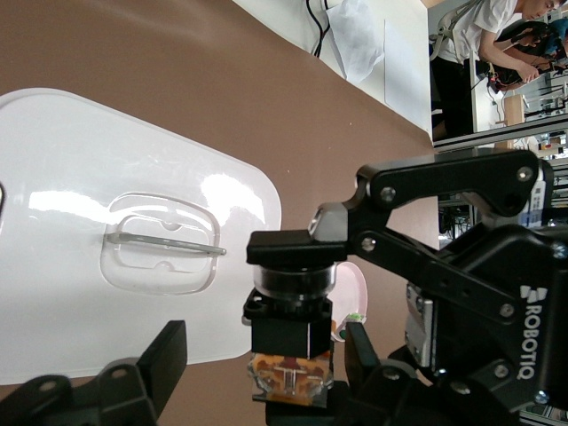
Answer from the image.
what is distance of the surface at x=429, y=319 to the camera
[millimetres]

124 millimetres.

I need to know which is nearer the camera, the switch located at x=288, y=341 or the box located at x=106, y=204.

The switch.

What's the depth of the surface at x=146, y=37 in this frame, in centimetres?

49.8 centimetres.

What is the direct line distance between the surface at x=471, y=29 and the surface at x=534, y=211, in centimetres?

221.2 centimetres.

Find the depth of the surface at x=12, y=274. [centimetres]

24.9 centimetres.

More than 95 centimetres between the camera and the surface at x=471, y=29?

Yep.

